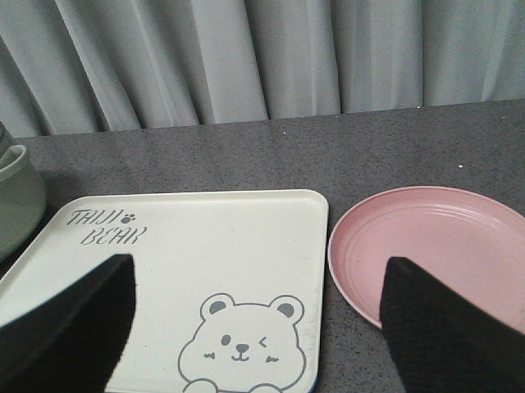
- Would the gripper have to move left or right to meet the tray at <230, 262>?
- Left!
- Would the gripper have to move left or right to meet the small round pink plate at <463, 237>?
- Right!
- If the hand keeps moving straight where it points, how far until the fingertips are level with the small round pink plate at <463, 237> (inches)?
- 11 in from the fingertips.
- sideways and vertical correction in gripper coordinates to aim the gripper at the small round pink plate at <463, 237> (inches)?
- You'd move 8 in to the right and 5 in down.
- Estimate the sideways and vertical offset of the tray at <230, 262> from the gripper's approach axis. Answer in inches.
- The in-plane displacement from the gripper axis to the tray at <230, 262> amounts to 1 in to the left and 7 in down.
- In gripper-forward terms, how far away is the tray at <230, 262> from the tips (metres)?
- It's 0.29 m.
